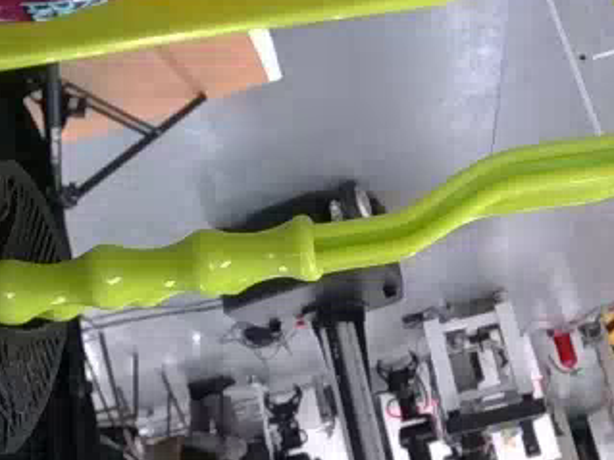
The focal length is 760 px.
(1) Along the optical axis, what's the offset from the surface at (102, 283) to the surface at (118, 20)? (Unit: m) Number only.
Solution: 0.182
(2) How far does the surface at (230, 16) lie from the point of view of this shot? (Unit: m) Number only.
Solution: 0.339
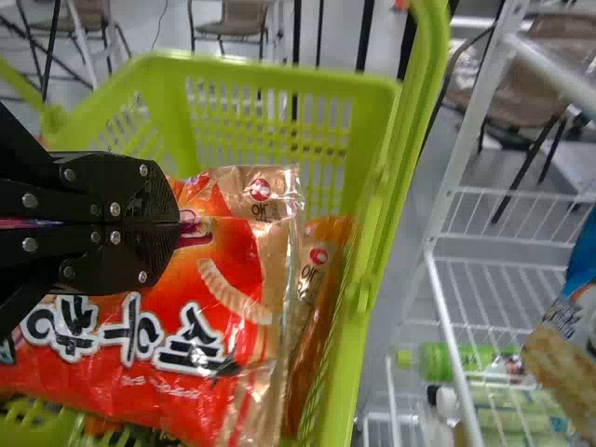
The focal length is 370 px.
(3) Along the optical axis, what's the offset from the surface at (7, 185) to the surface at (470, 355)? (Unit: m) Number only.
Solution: 0.530
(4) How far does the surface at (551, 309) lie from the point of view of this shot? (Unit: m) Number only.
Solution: 0.379
